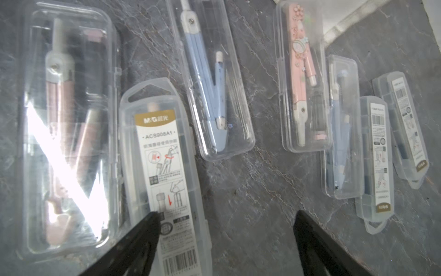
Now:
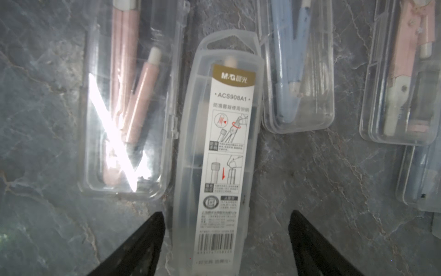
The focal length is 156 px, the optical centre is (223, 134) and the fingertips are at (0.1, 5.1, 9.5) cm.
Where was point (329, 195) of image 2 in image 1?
[269, 203]
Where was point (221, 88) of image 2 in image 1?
[147, 131]
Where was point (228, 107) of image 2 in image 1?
[157, 144]
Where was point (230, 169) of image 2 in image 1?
[174, 194]
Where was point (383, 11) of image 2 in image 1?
[279, 56]
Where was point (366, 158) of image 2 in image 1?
[293, 166]
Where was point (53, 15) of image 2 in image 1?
out of view
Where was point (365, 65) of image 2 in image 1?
[277, 94]
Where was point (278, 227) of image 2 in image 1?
[230, 243]
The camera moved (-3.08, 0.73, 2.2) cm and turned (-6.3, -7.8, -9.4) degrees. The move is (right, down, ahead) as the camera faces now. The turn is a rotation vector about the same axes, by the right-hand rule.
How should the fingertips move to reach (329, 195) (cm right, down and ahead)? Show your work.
Same point in image 1: (269, 203)
Lens distortion: small
Corrected for the turn = (269, 203) rotated by (6.3, 7.8, 9.4) degrees = (280, 194)
Shift in x = 280 - 329 = -49 px
Pixels from centre = 280 - 223 = 57 px
Depth = (focal length * move right - pixels from centre * move ahead) / shift = (156 * (-3.08) - 57 * 2.2) / (-49) = (-480.48 - 125.4) / (-49) = -605.88 / (-49) = 12.4 cm
Right of the camera: about 8.4 cm
Down from the camera: about 4.5 cm
Offset = (right, down, depth) - fingertips = (8.4, 4.5, 12.4) - (0.1, 5.1, 9.5) = (8.3, -0.6, 2.9) cm
Would closing now pinch that exact spot? no
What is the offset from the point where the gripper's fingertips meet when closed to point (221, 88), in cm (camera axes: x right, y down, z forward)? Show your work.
Same point in image 1: (147, 131)
Lens distortion: small
Corrected for the turn = (147, 131) rotated by (6.3, 7.8, 9.4) degrees = (174, 104)
Shift in x = 174 - 221 = -47 px
Pixels from centre = 174 - 223 = -49 px
Depth = (focal length * move right - pixels from centre * move ahead) / shift = (156 * (-3.08) - (-49) * 2.2) / (-47) = (-480.48 - (-107.8)) / (-47) = -372.68 / (-47) = 7.9 cm
Right of the camera = (x - centre x) * depth / focal length = (221 - 223) * 7.9 / 156 = -0.1 cm
Down from the camera = (y - centre y) * depth / focal length = (88 - 134) * 7.9 / 156 = -2.3 cm
Offset = (right, down, depth) - fingertips = (-0.1, -2.3, 7.9) - (0.1, 5.1, 9.5) = (-0.2, -7.4, -1.6) cm
Would closing now pinch that exact spot? no
